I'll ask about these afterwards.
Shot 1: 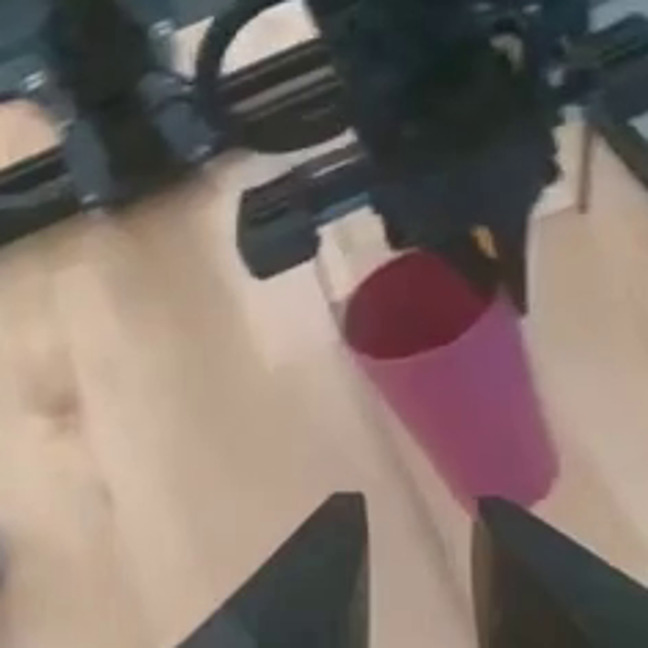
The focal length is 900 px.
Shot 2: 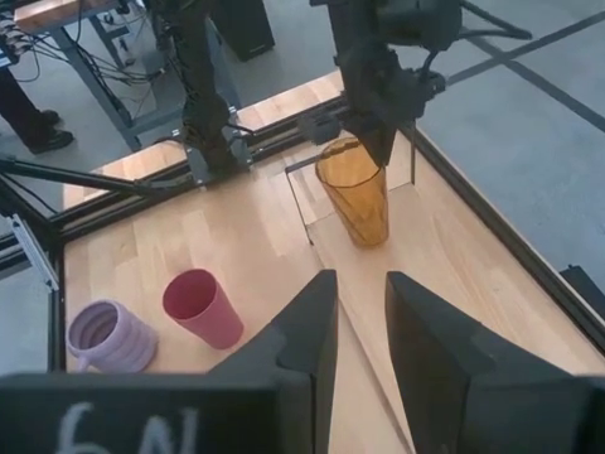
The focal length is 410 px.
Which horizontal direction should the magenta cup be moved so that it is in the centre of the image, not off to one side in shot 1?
left

